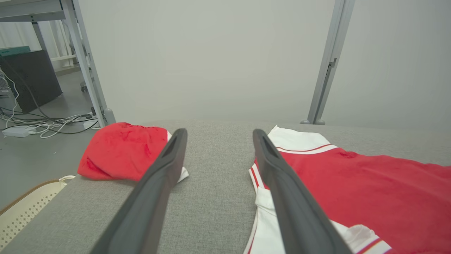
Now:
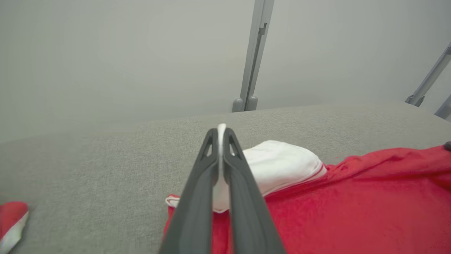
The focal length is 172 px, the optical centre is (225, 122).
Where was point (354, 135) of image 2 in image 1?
[409, 148]
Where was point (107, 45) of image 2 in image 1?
[216, 73]
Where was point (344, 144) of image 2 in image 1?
[395, 152]
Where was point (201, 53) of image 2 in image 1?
[278, 80]
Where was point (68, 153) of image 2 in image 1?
[198, 127]
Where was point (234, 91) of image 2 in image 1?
[302, 112]
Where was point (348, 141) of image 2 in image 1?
[400, 150]
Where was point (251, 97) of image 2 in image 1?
[319, 121]
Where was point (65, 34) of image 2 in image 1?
[194, 65]
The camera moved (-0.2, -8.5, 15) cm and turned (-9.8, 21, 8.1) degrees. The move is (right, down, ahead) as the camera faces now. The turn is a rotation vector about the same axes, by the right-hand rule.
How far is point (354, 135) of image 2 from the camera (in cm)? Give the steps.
In image 1: (409, 148)
Lens distortion: too large to triangulate
Estimated depth ~ 32.0 cm
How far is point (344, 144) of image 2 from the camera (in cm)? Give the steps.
In image 1: (395, 152)
Lens distortion: too large to triangulate
Estimated depth ~ 29.1 cm
